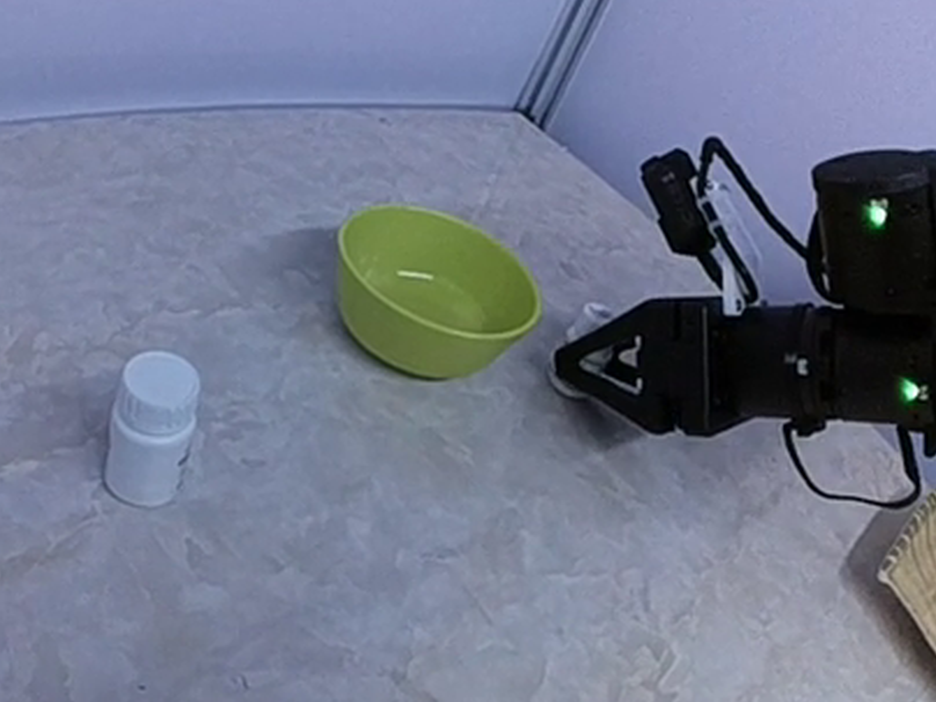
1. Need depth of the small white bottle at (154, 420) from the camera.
28.4 cm.
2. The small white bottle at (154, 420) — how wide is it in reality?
3.1 cm.
